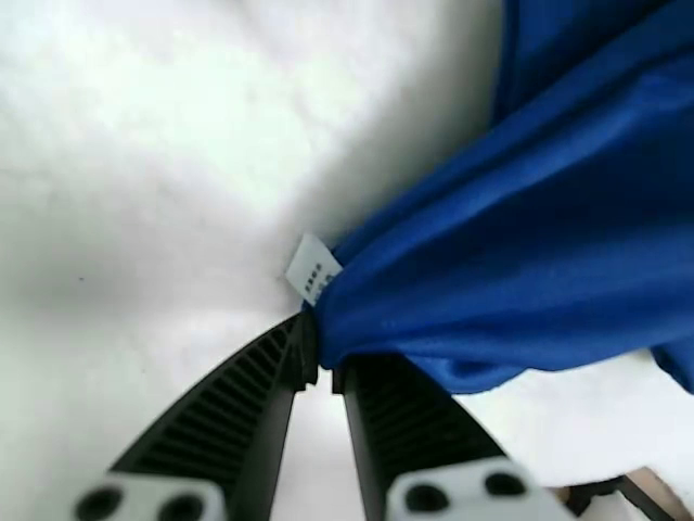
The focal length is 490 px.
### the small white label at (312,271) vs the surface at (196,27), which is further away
small white label at (312,271)

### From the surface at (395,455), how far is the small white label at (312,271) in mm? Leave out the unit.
47

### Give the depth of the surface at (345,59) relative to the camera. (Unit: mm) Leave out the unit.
100

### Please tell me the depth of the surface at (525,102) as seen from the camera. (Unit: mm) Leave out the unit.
101

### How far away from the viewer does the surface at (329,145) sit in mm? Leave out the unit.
109

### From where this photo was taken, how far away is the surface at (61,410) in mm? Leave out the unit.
142

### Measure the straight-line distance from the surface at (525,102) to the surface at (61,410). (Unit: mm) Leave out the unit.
145

